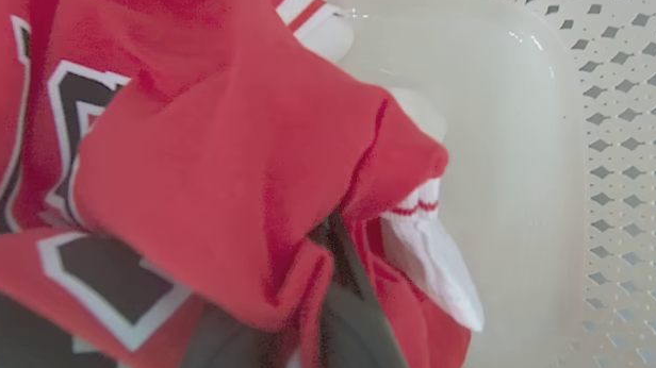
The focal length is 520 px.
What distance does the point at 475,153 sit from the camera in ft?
0.80

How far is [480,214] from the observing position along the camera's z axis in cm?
24.6

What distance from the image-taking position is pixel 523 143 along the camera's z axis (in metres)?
0.24

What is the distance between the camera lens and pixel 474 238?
0.809 ft

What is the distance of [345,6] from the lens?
23.0cm

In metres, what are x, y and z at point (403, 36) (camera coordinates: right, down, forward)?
(0.034, -0.066, 0.235)

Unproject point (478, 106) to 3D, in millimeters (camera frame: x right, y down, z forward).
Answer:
(69, -35, 241)

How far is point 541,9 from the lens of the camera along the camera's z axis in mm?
219

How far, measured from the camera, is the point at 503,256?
247 mm

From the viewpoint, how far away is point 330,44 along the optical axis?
0.23m

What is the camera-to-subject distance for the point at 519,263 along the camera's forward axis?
0.807 feet
